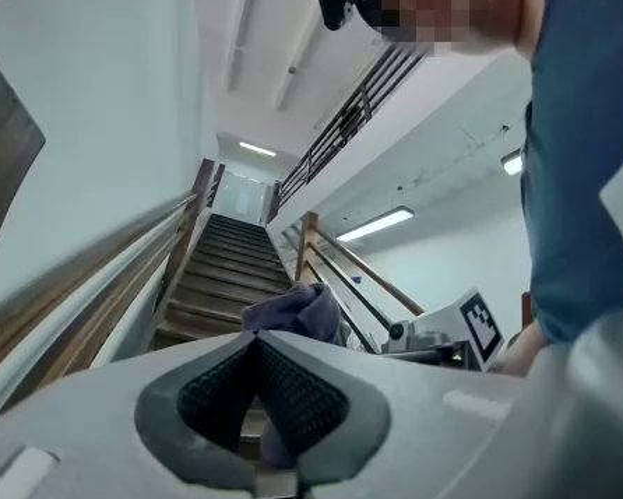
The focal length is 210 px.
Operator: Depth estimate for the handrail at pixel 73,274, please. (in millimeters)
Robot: 281 mm
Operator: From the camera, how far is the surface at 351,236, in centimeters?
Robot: 294.3 cm
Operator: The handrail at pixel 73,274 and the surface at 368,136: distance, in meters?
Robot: 2.058 m
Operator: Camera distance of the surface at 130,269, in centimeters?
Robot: 66.5 cm
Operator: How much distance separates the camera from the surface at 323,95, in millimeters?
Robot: 4665 mm
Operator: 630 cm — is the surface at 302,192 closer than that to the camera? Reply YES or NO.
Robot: YES
